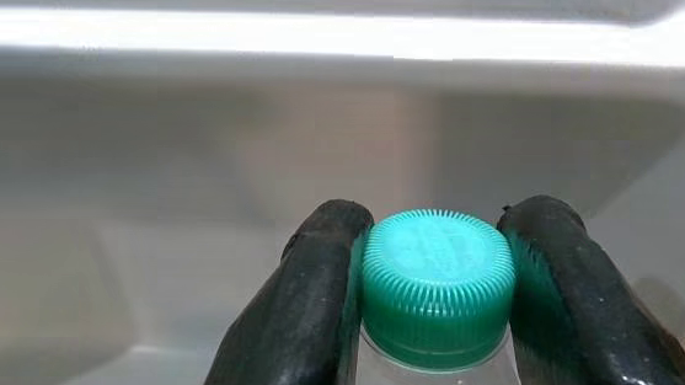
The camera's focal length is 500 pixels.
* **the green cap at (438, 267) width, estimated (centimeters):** 2.5
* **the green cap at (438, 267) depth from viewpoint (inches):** 3.3
